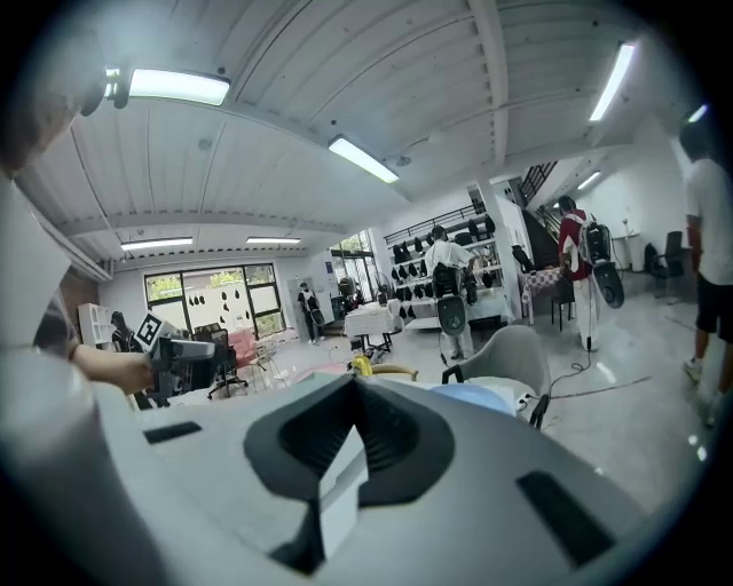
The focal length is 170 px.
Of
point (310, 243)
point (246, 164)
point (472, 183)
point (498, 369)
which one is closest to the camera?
point (498, 369)

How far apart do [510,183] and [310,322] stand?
35.428ft

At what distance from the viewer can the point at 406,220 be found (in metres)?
8.466

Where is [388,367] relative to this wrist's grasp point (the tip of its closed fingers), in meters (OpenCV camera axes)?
(0.162, 0.394, 0.861)

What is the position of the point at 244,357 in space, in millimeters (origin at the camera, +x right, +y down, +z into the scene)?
(-2119, 1180, 2667)

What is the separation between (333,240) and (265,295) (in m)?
2.725

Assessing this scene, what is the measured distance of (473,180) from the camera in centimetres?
278.6

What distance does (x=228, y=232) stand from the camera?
3.149m

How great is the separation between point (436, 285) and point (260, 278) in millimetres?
5017

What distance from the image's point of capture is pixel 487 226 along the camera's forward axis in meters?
2.426

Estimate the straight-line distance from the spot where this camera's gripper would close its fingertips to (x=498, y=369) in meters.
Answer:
1.076

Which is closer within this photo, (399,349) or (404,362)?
(404,362)

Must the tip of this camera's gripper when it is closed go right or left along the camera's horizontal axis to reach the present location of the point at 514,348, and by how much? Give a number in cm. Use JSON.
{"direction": "right", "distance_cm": 79.0}

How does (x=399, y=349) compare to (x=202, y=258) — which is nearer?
(x=399, y=349)

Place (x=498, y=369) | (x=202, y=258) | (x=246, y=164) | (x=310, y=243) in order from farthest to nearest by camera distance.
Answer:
(x=310, y=243)
(x=202, y=258)
(x=246, y=164)
(x=498, y=369)

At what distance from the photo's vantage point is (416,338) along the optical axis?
10.754 ft

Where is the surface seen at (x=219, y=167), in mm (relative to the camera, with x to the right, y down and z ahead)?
(-1771, -1545, 1501)

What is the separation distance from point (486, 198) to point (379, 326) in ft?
10.522

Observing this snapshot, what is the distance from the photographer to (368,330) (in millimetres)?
2876

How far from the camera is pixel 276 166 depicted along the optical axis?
74.66 inches

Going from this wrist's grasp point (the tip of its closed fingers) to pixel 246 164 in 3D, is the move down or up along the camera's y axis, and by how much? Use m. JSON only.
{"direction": "up", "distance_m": 1.672}

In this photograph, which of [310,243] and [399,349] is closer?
[399,349]

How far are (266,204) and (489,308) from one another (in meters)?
3.882

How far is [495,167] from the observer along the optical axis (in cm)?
250.3

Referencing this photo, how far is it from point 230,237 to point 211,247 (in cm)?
73.8

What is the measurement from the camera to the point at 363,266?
5.672m

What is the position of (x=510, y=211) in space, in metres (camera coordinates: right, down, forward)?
(4.848, -2.663, 4.376)
